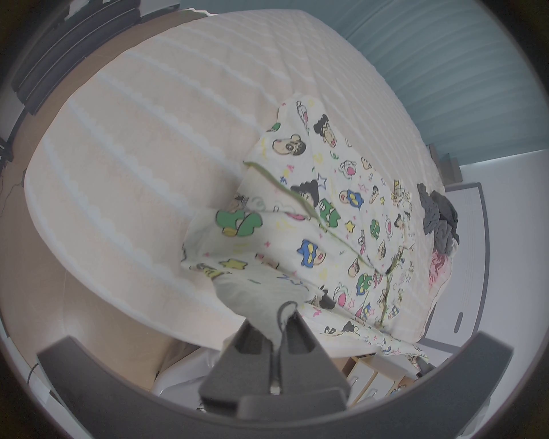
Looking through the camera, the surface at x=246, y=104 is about 20 centimeters away.
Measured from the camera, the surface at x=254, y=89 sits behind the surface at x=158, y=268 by 7 centimeters.
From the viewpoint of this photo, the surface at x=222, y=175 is 18 centimeters away.
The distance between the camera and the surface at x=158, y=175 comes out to 15 centimeters.
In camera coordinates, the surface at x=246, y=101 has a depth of 20 centimeters.
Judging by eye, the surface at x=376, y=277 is 30 centimeters from the camera.
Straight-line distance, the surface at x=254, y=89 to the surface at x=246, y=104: 4 centimeters.
